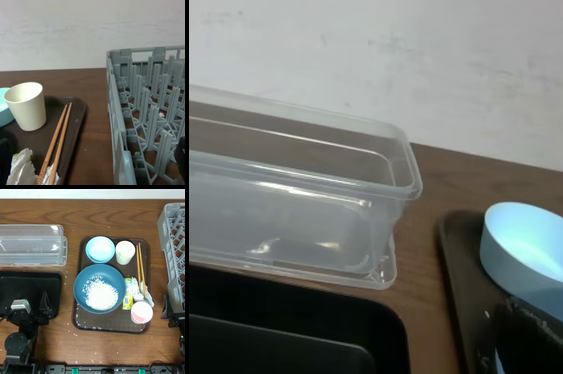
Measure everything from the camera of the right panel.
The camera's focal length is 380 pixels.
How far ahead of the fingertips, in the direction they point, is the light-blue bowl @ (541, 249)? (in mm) 266 mm
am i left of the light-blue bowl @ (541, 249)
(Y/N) Y
